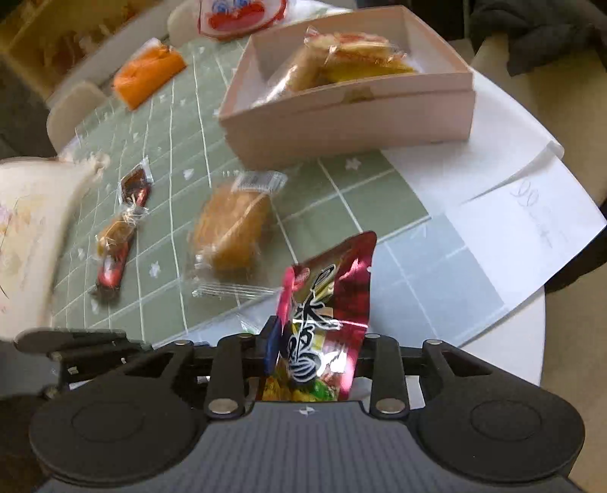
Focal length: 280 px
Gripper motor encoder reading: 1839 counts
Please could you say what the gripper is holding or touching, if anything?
A shiny red snack packet

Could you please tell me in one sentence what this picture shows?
A black gripper is at a table with a green checked covering, where there are several packaged snacks and a pale pink box.

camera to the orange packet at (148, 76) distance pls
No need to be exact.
17 inches.

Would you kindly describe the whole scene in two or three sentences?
A table with a green grid-patterned covering holds several wrapped snacks and an open pale pink box with more packets inside. White paper with some handwriting lies on the right side, and pale chairs stand around the table. A black gripper is in the foreground, with a shiny red packet between its jaws.

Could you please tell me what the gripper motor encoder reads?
1839 counts

